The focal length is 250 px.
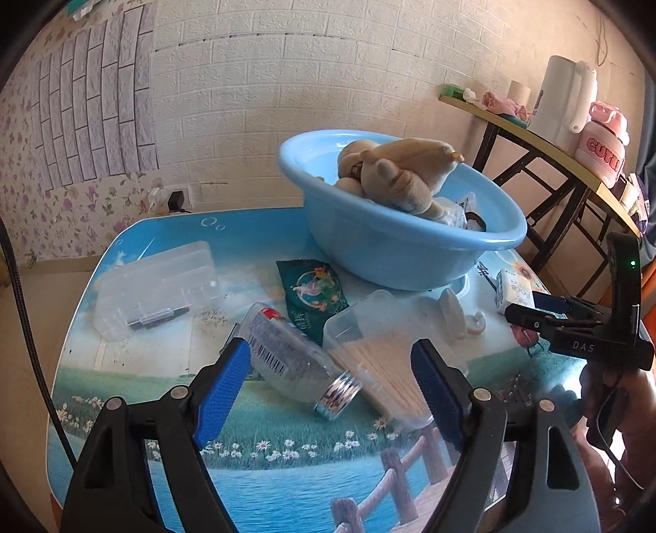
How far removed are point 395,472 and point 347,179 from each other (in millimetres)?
196

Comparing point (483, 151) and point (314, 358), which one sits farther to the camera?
point (483, 151)

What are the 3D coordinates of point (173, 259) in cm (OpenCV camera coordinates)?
(-12.9, -1.2, 18.0)

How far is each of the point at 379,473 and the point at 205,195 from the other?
851 mm

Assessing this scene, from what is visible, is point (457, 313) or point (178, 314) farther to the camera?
point (457, 313)

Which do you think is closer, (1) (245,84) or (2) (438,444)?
(2) (438,444)

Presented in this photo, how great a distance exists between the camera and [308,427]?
134mm

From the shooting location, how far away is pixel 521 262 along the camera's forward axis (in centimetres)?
31.0

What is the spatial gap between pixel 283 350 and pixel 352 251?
0.324 feet

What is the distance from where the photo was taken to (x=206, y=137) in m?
0.598

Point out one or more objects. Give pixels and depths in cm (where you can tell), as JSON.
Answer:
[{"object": "clear lidded case", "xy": [158, 287]}, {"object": "blue basin", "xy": [410, 250], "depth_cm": 17.0}, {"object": "side table", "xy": [541, 145]}, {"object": "green snack packet", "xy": [314, 295], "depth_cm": 19.8}, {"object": "beige plush toy", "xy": [394, 172], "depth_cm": 12.8}]

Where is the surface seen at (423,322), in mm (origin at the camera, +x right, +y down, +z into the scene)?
(81, 41, 204)

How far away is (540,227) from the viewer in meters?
0.512

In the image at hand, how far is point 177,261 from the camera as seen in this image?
17.8 centimetres

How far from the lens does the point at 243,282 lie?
212 millimetres

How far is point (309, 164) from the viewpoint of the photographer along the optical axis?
25.4 cm

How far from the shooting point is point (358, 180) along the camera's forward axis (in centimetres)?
16.7

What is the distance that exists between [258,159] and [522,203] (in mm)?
1084
